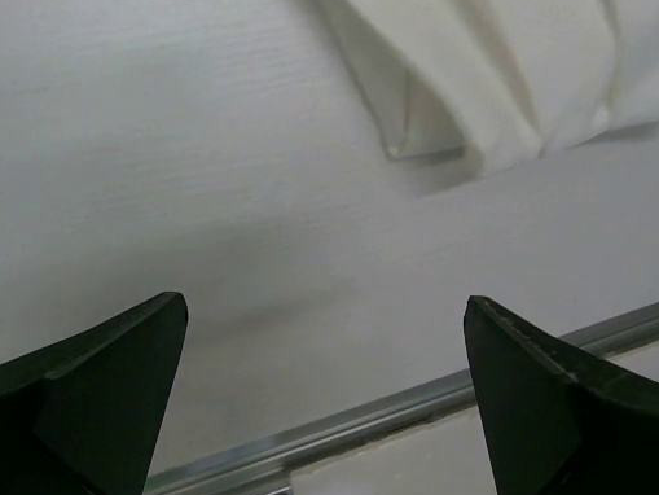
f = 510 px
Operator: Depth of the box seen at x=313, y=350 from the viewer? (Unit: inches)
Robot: I don't see any box in this image.
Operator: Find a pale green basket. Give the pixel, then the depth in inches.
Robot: I don't see the pale green basket anywhere in the frame.
